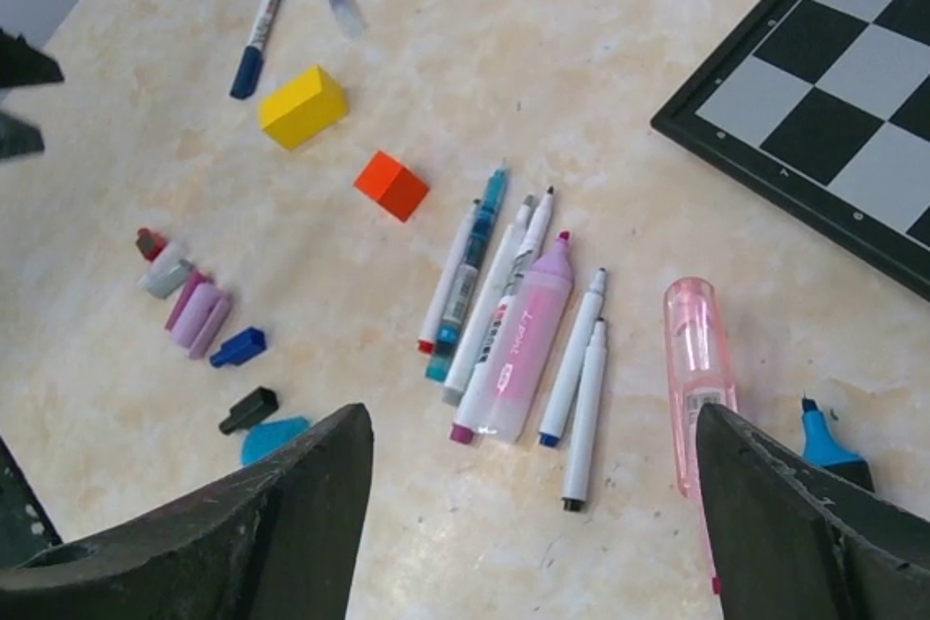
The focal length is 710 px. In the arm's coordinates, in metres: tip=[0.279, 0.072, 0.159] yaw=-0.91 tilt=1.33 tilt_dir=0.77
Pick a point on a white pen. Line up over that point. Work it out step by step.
White pen: pixel (590, 310)
Where the gripper would land: (694, 528)
Gap right in the image ~ -0.037 m
Gap up in the image ~ 0.097 m
Image right, in the arm's axes = (cos(yaw), sin(yaw)) = (cos(-0.91), sin(-0.91)) = (0.614, -0.790)
Image up, in the arm's axes = (-sin(yaw), cos(yaw)) = (0.790, 0.614)
Move = gap right * image right + gap up * image up = -0.037 * (0.614, -0.790) + 0.097 * (0.790, 0.614) = (0.054, 0.089) m
Target = tip + move = (0.279, 0.072) + (0.054, 0.089) = (0.333, 0.161) m
Distance to move = sqrt(0.054**2 + 0.089**2) = 0.104 m
Lined up already (within 0.02 m)? 0.104 >= 0.02, so no
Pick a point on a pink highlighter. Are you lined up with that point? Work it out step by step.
Pink highlighter: pixel (541, 298)
Where the gripper would land: (694, 528)
Gap right in the image ~ -0.059 m
Gap up in the image ~ 0.104 m
Image right, in the arm's axes = (cos(yaw), sin(yaw)) = (cos(-0.91), sin(-0.91)) = (0.614, -0.790)
Image up, in the arm's axes = (-sin(yaw), cos(yaw)) = (0.790, 0.614)
Move = gap right * image right + gap up * image up = -0.059 * (0.614, -0.790) + 0.104 * (0.790, 0.614) = (0.046, 0.110) m
Target = tip + move = (0.279, 0.072) + (0.046, 0.110) = (0.325, 0.182) m
Distance to move = sqrt(0.046**2 + 0.110**2) = 0.119 m
Lined up (within 0.02 m)? 0.119 >= 0.02, so no
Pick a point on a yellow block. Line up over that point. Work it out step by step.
Yellow block: pixel (305, 105)
Where the gripper would land: (694, 528)
Gap right in the image ~ -0.216 m
Gap up in the image ~ 0.265 m
Image right, in the arm's axes = (cos(yaw), sin(yaw)) = (cos(-0.91), sin(-0.91)) = (0.614, -0.790)
Image up, in the arm's axes = (-sin(yaw), cos(yaw)) = (0.790, 0.614)
Move = gap right * image right + gap up * image up = -0.216 * (0.614, -0.790) + 0.265 * (0.790, 0.614) = (0.077, 0.333) m
Target = tip + move = (0.279, 0.072) + (0.077, 0.333) = (0.356, 0.405) m
Distance to move = sqrt(0.077**2 + 0.333**2) = 0.342 m
Lined up already (within 0.02 m)? 0.342 >= 0.02, so no
